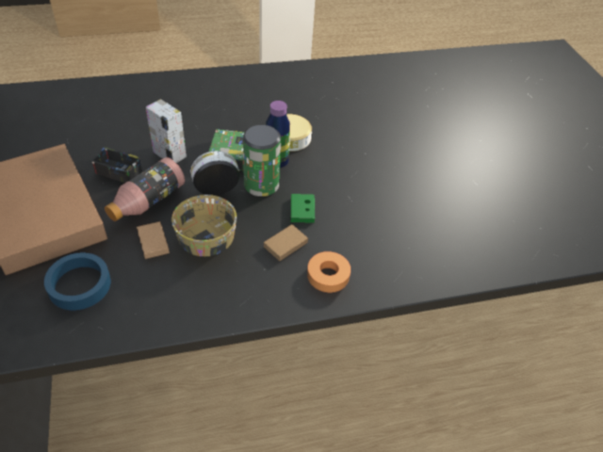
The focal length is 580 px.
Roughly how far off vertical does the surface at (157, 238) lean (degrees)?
90°.
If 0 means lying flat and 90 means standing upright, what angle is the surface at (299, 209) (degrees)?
0°.
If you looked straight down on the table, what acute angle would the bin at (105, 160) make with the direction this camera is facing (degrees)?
73°.
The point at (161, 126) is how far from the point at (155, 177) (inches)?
4.3 inches.
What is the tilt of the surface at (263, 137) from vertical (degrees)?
90°.
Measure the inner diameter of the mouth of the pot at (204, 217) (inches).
4.1 inches.
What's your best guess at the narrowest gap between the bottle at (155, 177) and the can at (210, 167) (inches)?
0.6 inches.
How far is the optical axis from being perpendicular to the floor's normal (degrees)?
47°.
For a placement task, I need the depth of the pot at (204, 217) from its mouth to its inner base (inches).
1.6 inches.
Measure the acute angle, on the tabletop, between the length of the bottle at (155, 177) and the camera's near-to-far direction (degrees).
35°.
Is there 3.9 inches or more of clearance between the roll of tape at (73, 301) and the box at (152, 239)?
No.
